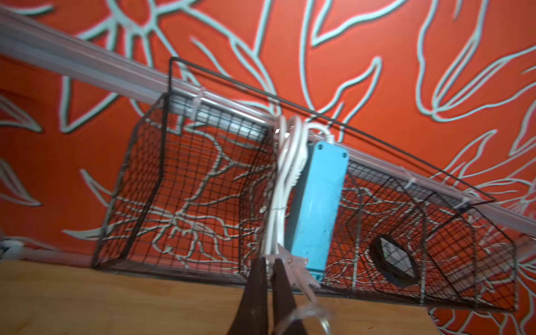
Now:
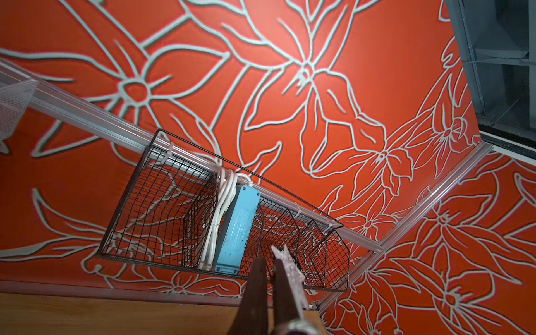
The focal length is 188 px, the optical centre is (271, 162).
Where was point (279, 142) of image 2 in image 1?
[376, 60]
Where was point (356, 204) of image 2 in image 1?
[516, 163]
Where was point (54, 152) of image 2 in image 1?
[80, 123]
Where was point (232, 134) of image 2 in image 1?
[291, 58]
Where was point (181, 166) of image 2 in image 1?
[219, 121]
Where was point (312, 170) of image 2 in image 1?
[438, 107]
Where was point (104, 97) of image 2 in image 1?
[99, 28]
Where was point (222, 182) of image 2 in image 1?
[283, 138]
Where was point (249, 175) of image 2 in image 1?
[327, 125]
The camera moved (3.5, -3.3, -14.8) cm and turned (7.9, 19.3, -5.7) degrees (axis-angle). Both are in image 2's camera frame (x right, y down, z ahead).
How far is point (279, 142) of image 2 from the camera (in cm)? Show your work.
Same point in image 1: (376, 60)
Lens distortion: small, but non-square pixels can throw off triangulation
Depth ≈ 43.2 cm
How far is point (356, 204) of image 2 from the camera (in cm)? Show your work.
Same point in image 1: (516, 163)
Lens distortion: small
With the camera's turn undone = (516, 163) rotated by (-7.9, -19.3, 5.7) degrees = (394, 201)
Parallax in x = 394 - 356 = 38 px
Pixels from centre = 394 - 271 = 123 px
Depth = (focal length · move right - pixels from centre · move ahead) / parallax = (188 · 3.5 - 123 · (-14.8)) / 38 = (658 - (-1820.4)) / 38 = 2478.4 / 38 = 65.2 cm
